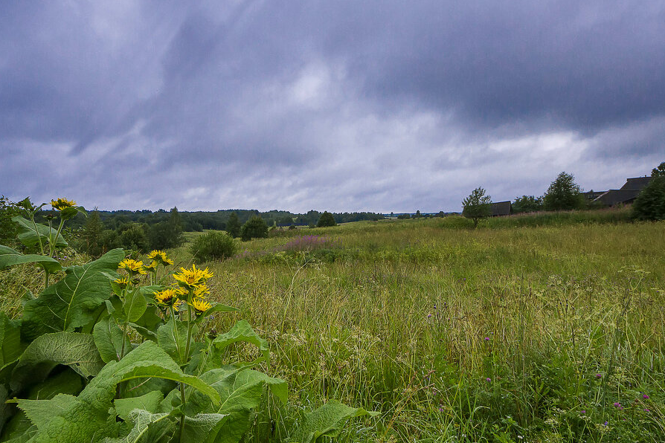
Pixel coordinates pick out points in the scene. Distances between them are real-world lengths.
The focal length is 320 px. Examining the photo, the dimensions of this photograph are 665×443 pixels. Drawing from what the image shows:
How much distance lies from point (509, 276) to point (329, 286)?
3.45 metres

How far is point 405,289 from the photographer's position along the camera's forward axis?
5129mm

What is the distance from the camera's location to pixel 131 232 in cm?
2122

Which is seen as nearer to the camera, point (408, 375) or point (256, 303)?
point (408, 375)

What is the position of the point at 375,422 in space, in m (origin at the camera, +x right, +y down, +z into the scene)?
(0.23, 1.08, 1.76)

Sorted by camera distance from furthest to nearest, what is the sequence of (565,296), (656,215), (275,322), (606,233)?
(656,215) > (606,233) > (565,296) > (275,322)

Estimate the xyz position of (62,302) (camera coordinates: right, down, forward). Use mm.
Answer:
(-952, 283, 1109)

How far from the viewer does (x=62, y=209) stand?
153 cm

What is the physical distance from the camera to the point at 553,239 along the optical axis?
1182 centimetres

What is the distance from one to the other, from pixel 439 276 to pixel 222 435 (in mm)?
5999

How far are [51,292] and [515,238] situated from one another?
14.2 m

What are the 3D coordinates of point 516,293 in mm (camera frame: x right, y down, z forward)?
(2187, 855, 3925)

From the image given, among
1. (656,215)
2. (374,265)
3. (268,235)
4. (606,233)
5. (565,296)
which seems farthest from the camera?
(268,235)

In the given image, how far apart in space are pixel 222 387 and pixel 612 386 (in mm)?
2493

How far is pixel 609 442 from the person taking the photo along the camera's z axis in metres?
1.73

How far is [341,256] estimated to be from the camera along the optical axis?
10.1 meters

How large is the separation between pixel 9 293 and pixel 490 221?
79.6 ft

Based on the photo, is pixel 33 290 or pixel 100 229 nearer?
pixel 33 290

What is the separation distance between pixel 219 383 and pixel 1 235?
560 centimetres

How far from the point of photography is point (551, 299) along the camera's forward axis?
3.41 m

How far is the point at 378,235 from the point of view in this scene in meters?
15.6

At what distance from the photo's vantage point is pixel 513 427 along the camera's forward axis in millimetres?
2001

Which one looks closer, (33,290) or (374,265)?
(33,290)
